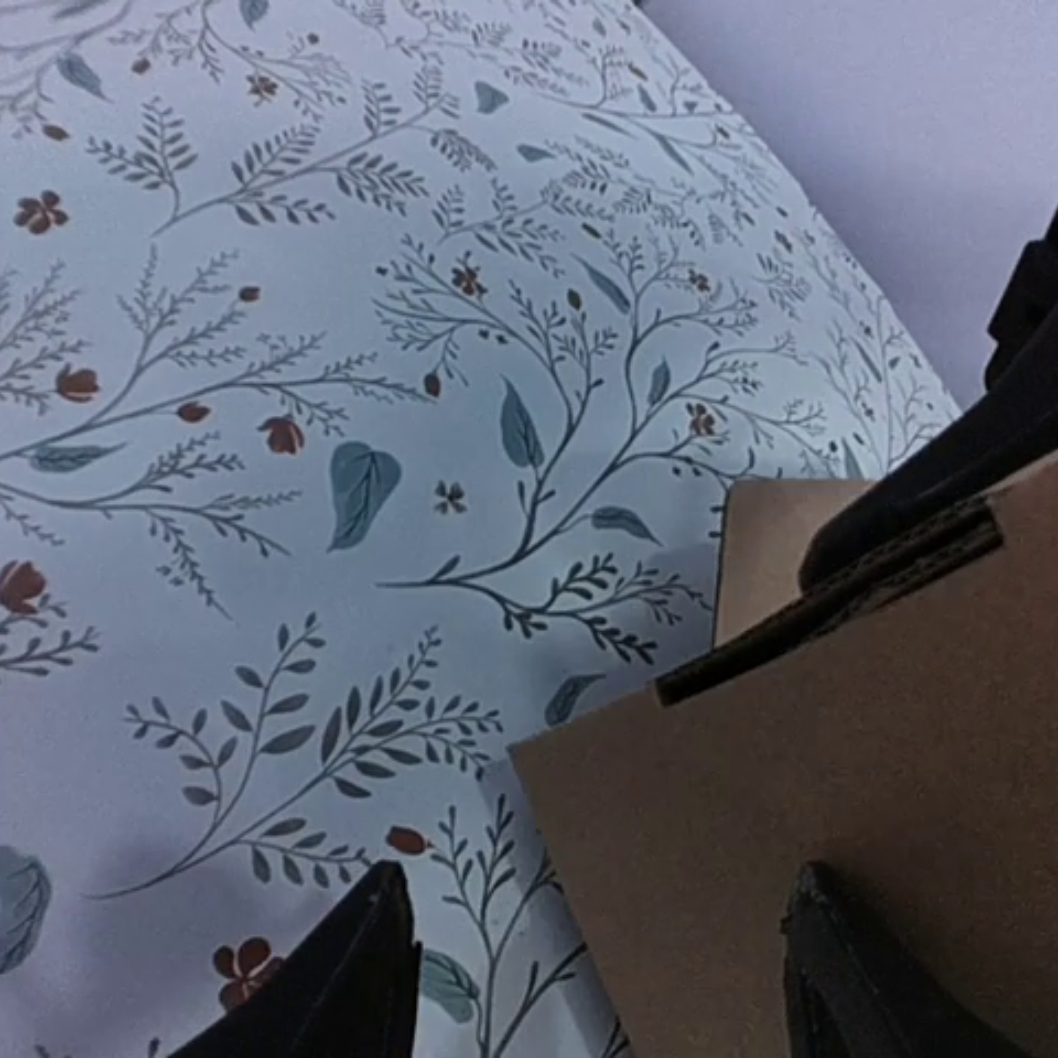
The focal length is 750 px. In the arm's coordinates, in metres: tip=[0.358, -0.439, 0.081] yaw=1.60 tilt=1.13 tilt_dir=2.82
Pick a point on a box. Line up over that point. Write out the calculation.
Box: pixel (1039, 739)
Spot straight below the gripper: (391, 912)
Offset right in the image ≈ 0.011 m
Offset up in the image ≈ 0.011 m
Image right, in the arm's axes = (cos(yaw), sin(yaw)) = (cos(1.60), sin(1.60)) = (-0.029, 1.000)
Image up, in the arm's axes = (-sin(yaw), cos(yaw)) = (-1.000, -0.029)
Move = offset right × image right + offset up × image up = 0.011 × (-0.029, 1.000) + 0.011 × (-1.000, -0.029) = (-0.011, 0.011) m
Goal = tip + move = (0.358, -0.439) + (-0.011, 0.011) = (0.347, -0.428) m
Length of the move = √((-0.011)² + 0.011²) = 0.016 m
Already lined up (within 0.02 m)? 0.016 < 0.02, so yes
